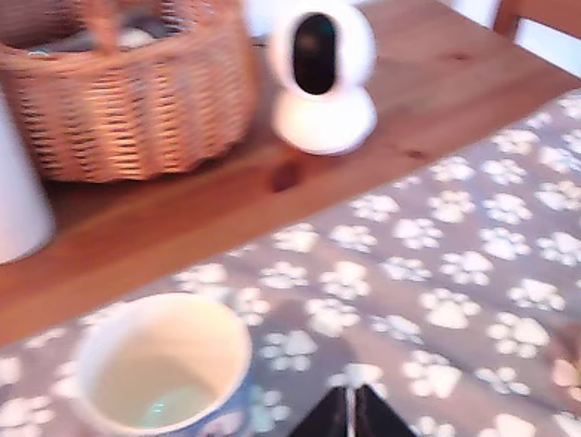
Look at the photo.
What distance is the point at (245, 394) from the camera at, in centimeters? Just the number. 32.1
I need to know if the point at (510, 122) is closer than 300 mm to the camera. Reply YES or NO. NO
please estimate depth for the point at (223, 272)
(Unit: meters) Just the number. 0.468
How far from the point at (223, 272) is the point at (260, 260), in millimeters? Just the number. 28
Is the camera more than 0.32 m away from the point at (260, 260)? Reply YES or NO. YES
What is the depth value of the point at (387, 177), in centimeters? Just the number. 54.2
